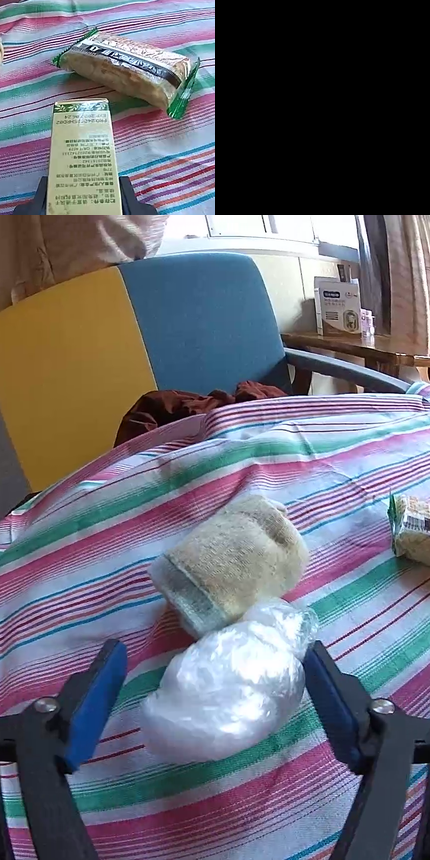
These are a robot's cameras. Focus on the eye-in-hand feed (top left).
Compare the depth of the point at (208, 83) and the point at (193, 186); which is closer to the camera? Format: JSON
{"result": "point at (193, 186)"}
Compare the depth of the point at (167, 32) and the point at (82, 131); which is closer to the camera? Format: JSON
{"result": "point at (82, 131)"}
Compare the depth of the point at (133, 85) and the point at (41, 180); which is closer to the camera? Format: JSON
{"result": "point at (41, 180)"}
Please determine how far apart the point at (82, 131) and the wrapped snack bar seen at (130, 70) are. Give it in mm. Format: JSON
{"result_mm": 64}
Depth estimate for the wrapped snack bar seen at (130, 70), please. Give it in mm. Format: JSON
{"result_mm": 166}
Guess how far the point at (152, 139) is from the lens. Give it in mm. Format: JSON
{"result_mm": 148}
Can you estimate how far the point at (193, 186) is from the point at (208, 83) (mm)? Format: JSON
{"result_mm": 89}
